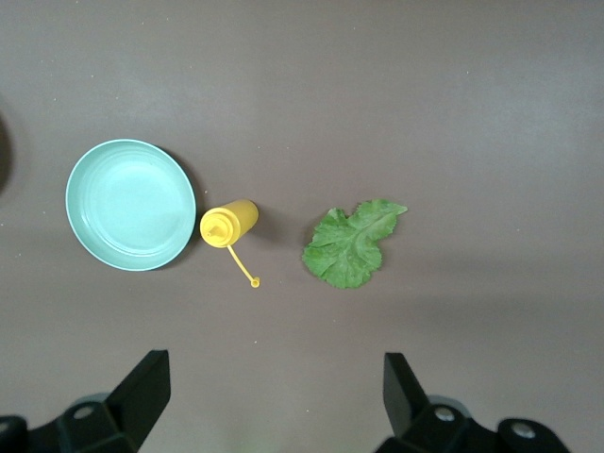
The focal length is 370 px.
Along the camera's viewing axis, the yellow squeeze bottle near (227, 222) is 41.4 cm out.
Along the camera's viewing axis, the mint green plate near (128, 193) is 55.9 cm out.
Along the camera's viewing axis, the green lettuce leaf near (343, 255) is 55.8 cm out.
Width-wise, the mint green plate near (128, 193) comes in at 19.8 cm.
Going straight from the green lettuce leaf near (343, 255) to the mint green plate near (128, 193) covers 34.2 cm.
